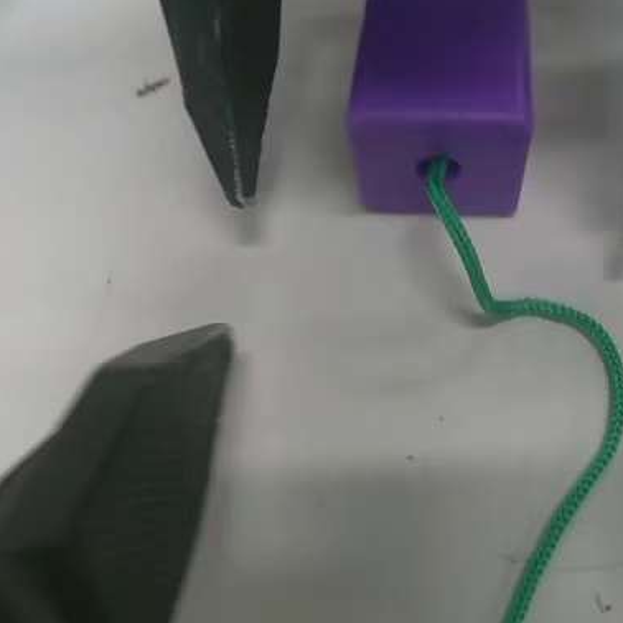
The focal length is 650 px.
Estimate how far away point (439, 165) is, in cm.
10.8
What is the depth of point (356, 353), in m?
0.112
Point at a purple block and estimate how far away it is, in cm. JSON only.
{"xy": [442, 84], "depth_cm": 10.3}
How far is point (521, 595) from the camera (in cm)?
9.3
